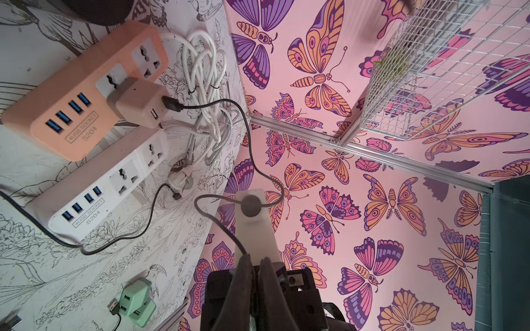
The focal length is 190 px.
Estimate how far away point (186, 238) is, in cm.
53.1
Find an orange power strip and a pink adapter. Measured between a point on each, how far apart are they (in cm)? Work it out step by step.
Orange power strip: at (71, 114), depth ≈ 16.2 cm
Pink adapter: at (137, 103), depth ≈ 18.0 cm
Offset in the image plane ≈ 4.8 cm
Depth offset = 18.0 - 16.2 = 1.8 cm
Straight-line distance = sqrt(offset in the image plane^2 + depth offset^2) = sqrt(4.8^2 + 1.8^2) = 5.1 cm
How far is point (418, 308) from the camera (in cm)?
63.2
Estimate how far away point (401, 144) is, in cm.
67.8
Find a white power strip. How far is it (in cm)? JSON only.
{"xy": [100, 186], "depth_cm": 20.7}
